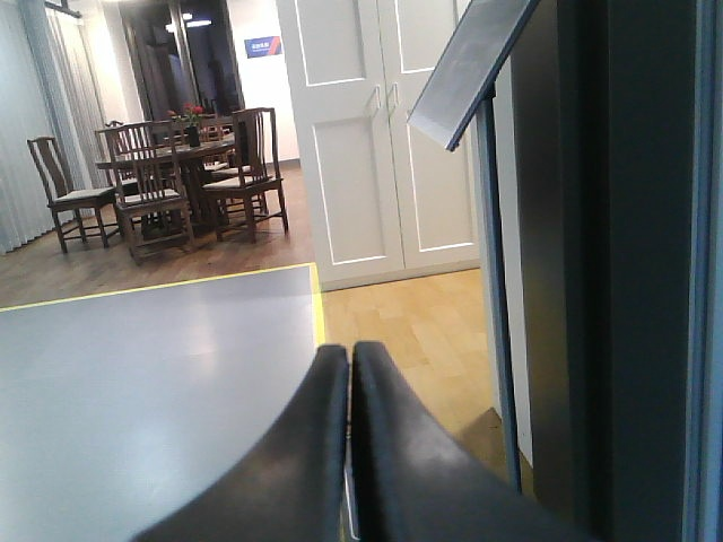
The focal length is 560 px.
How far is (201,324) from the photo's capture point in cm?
274.0

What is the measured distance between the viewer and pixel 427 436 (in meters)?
0.08

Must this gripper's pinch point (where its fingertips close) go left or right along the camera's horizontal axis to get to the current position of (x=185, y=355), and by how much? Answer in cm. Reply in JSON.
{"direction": "left", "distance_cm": 69.8}

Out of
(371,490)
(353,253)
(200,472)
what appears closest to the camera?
(371,490)

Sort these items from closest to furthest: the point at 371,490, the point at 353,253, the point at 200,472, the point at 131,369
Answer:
1. the point at 371,490
2. the point at 200,472
3. the point at 131,369
4. the point at 353,253

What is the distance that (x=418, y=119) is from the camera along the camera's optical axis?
2.652ft

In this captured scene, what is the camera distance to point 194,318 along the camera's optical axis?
9.283ft

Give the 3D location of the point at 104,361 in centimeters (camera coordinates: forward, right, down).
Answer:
(249.6, -107.7, 51.5)

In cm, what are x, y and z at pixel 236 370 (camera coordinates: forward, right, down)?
(223.8, -44.3, 50.1)

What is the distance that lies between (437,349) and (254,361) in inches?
29.28

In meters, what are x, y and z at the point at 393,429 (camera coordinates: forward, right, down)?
(0.083, 0.007, 0.027)

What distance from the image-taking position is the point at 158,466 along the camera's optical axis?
67.14 inches

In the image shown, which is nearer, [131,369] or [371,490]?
[371,490]

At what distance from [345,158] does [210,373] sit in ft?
3.90

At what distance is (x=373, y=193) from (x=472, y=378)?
1179 mm

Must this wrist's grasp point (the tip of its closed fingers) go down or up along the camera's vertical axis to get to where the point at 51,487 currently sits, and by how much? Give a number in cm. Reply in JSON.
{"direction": "down", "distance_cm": 70.6}

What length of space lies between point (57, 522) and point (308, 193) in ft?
5.59

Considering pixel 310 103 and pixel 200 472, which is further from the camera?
pixel 310 103

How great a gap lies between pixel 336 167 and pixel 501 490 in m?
2.71

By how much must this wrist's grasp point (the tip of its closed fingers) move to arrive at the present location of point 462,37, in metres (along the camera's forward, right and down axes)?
(0.650, 0.158, -0.316)

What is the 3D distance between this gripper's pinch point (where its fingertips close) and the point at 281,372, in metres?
2.12

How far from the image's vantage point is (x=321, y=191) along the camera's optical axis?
2781 millimetres

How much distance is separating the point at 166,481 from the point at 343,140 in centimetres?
168.1

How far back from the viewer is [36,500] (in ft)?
5.43

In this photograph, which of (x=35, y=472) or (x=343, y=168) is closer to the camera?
(x=35, y=472)

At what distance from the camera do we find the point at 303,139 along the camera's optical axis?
2.67m

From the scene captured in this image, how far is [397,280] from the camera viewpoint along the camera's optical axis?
9.763 feet
